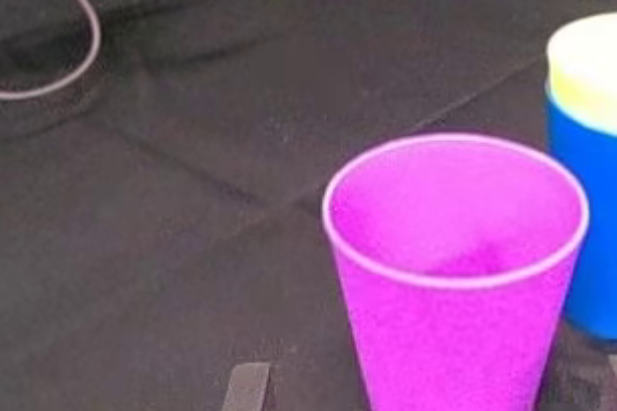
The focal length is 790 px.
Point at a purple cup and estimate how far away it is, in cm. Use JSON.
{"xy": [453, 229], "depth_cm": 22.9}
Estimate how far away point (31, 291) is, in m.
0.294
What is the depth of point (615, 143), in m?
0.216
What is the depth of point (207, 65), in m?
0.456
